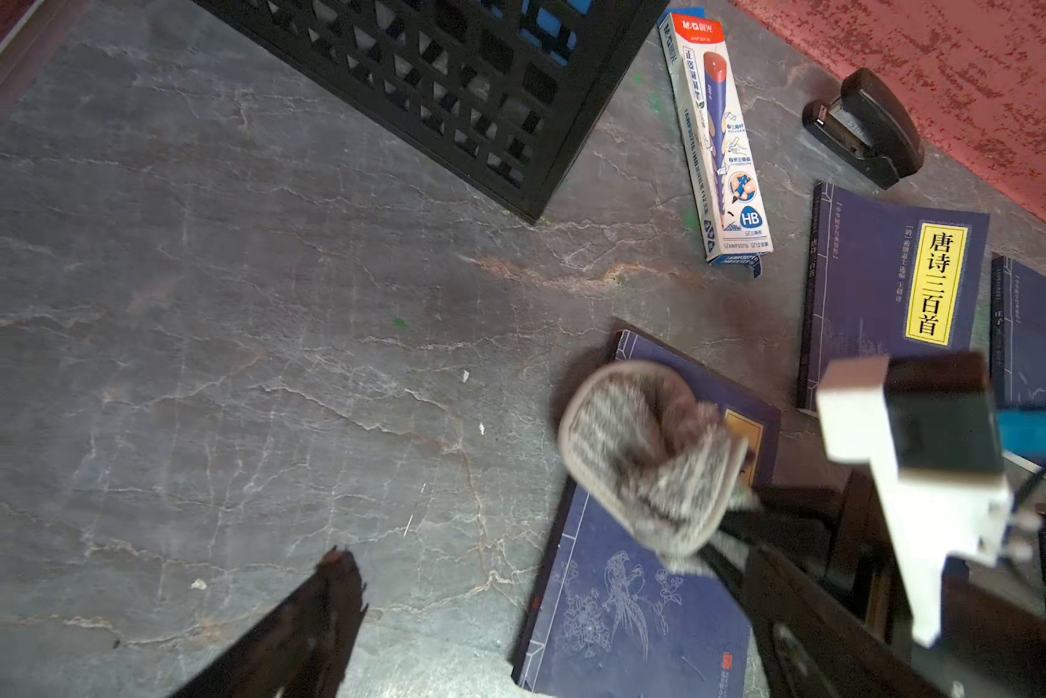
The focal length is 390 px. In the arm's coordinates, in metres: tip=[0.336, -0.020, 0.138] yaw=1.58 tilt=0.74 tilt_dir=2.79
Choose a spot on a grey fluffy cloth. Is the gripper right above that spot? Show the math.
Grey fluffy cloth: at (648, 447)
Going straight down, the gripper lands at: (482, 496)
Gap right in the picture ≈ 0.085 m
Gap up in the picture ≈ 0.023 m
Picture right, in the arm's axes = (cos(yaw), sin(yaw)) = (cos(1.58), sin(1.58)) = (-0.009, 1.000)
Picture up, in the arm's axes = (-sin(yaw), cos(yaw)) = (-1.000, -0.009)
Move = gap right × picture right + gap up × picture up = 0.085 × (-0.009, 1.000) + 0.023 × (-1.000, -0.009) = (-0.024, 0.085) m
New position = tip + move = (0.336, -0.020) + (-0.024, 0.085) = (0.312, 0.065) m
Distance to move = √((-0.024)² + 0.085²) = 0.088 m
Lined up (within 0.02 m)? 0.088 ≥ 0.02, so no
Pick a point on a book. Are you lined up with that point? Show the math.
Book: at (892, 274)
Going straight down, the gripper lands at: (482, 496)
Gap right in the picture ≈ 0.326 m
Gap up in the picture ≈ 0.149 m
Picture right, in the arm's axes = (cos(yaw), sin(yaw)) = (cos(1.58), sin(1.58)) = (-0.009, 1.000)
Picture up, in the arm's axes = (-sin(yaw), cos(yaw)) = (-1.000, -0.009)
Move = gap right × picture right + gap up × picture up = 0.326 × (-0.009, 1.000) + 0.149 × (-1.000, -0.009) = (-0.152, 0.325) m
New position = tip + move = (0.336, -0.020) + (-0.152, 0.325) = (0.184, 0.305) m
Distance to move = √((-0.152)² + 0.325²) = 0.359 m
Lined up (within 0.02 m)? 0.359 ≥ 0.02, so no
